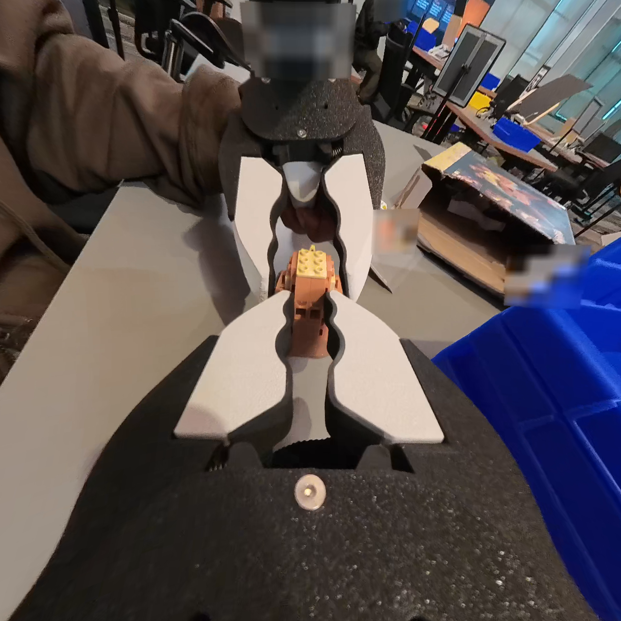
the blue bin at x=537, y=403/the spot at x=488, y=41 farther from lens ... the spot at x=488, y=41
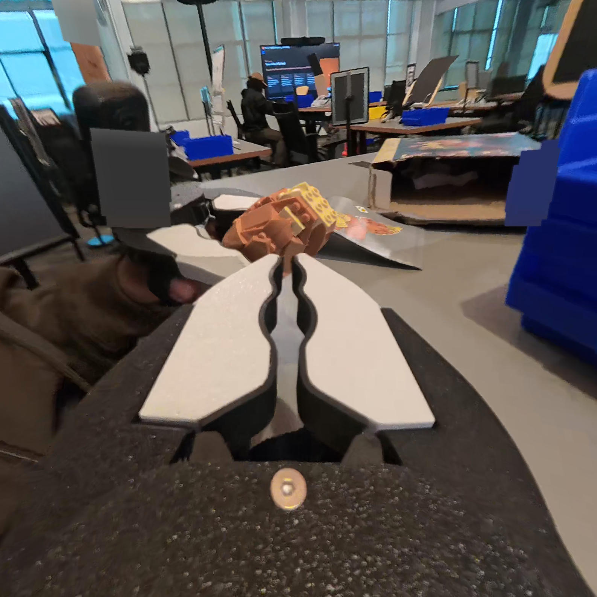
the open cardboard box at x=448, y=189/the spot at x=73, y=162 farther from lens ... the spot at x=73, y=162
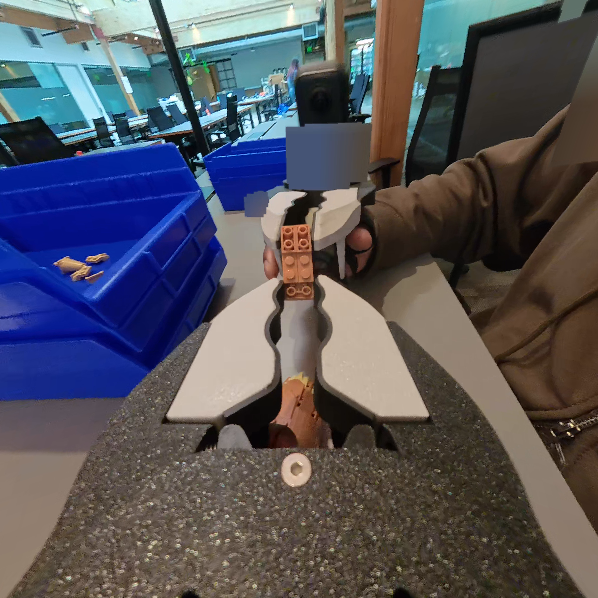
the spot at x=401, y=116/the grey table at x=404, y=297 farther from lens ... the spot at x=401, y=116
